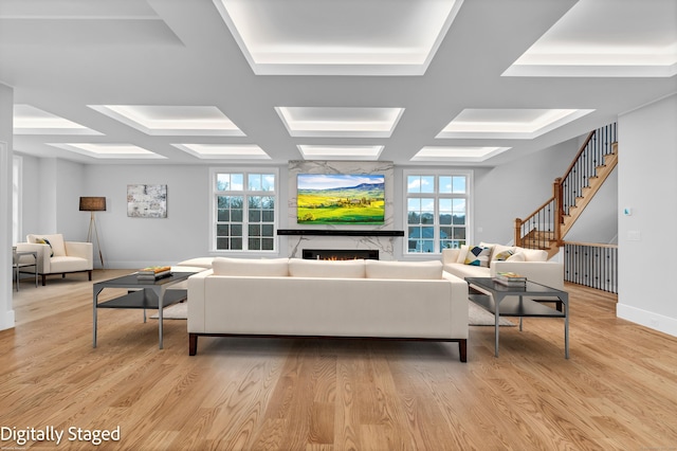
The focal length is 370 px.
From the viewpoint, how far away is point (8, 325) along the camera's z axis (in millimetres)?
3988

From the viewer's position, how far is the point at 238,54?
316cm

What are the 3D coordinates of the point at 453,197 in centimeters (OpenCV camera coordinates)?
(279, -68, 908)

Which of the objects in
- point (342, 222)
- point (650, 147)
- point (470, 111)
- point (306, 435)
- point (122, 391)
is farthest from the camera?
point (342, 222)

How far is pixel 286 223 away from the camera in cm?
884

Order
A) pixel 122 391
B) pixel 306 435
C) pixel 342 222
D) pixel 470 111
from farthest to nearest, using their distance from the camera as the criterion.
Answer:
pixel 342 222 > pixel 470 111 > pixel 122 391 > pixel 306 435

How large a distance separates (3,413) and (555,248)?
860 cm

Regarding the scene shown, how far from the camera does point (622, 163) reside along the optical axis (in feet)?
15.4

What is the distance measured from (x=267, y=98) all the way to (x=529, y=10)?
2736 millimetres

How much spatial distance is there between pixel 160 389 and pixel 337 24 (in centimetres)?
308

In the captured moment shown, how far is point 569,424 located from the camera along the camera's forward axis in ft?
7.04

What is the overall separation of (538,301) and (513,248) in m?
1.06

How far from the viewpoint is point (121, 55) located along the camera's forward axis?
3.23 meters

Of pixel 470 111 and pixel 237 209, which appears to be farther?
pixel 237 209

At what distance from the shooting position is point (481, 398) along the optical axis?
2447 mm

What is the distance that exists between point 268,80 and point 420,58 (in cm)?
151

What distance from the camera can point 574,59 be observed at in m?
3.63

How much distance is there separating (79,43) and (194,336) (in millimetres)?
2593

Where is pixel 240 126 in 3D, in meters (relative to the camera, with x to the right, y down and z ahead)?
(-1.43, -1.45, 5.48)

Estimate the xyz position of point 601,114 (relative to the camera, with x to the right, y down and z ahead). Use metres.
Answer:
(3.33, -1.40, 4.74)

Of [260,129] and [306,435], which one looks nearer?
[306,435]

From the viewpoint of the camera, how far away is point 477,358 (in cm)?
321

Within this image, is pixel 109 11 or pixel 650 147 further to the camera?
pixel 650 147
